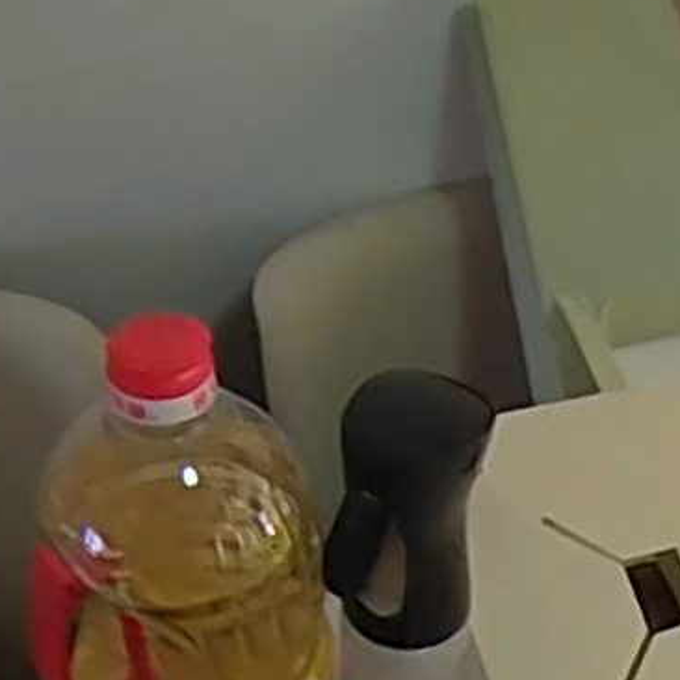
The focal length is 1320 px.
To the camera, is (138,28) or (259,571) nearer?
(259,571)

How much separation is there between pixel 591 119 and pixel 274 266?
222 mm

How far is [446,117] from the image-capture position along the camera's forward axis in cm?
93.6

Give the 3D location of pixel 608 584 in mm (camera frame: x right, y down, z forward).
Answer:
(116, 106, 560)

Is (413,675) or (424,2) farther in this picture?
(424,2)

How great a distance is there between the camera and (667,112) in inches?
32.21

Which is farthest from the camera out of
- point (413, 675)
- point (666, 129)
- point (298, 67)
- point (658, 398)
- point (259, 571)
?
point (298, 67)

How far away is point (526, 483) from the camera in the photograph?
58.1 cm

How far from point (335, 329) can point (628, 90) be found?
0.24 m

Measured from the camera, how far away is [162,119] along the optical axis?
0.98 metres

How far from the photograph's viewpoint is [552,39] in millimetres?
824

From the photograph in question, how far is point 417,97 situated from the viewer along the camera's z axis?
3.051 ft

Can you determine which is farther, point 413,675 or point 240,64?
point 240,64

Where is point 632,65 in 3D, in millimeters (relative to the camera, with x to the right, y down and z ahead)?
(180, -168, 814)

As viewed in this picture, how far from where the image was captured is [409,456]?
470 millimetres

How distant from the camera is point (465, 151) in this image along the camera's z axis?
958 millimetres

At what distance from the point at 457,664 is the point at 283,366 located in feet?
1.20

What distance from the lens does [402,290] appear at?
872mm

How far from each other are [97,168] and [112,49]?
0.555 feet

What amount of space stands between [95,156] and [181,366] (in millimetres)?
637

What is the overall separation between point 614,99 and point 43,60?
382 millimetres

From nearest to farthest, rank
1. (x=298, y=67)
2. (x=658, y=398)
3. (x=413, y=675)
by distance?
(x=413, y=675)
(x=658, y=398)
(x=298, y=67)

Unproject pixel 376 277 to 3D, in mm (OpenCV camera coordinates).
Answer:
(24, -40, 869)
